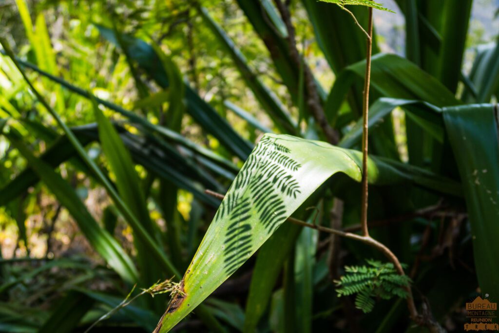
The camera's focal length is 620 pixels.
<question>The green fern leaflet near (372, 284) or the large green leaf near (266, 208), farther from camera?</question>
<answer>the green fern leaflet</answer>
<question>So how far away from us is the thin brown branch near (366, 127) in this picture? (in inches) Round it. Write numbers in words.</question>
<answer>twenty-five inches</answer>
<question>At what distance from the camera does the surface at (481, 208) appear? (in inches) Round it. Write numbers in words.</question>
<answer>thirty-two inches</answer>
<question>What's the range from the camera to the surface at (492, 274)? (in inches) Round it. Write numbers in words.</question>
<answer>thirty inches</answer>
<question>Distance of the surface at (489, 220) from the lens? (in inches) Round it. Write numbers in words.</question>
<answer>thirty-one inches</answer>
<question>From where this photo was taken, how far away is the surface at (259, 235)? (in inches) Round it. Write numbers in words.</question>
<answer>twenty-three inches</answer>
